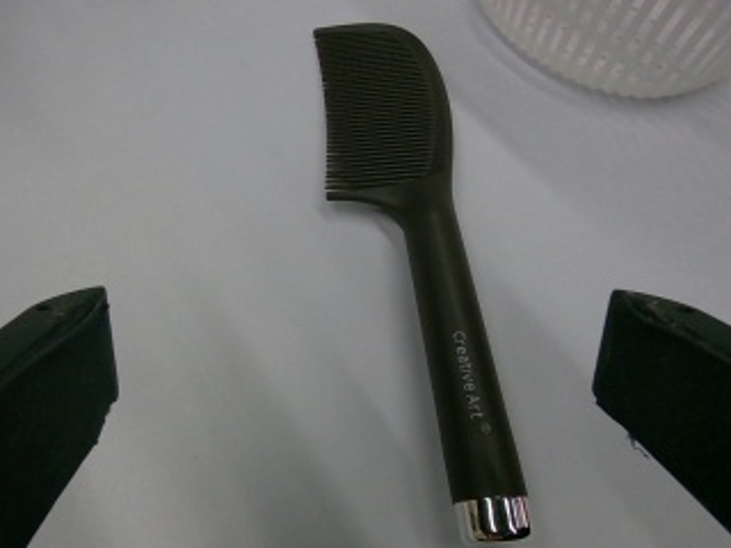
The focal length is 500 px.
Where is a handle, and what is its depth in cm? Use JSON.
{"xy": [483, 464], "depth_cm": 12.2}
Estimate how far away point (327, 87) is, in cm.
21.4
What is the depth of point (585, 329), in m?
0.163
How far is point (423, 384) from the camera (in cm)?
15.4
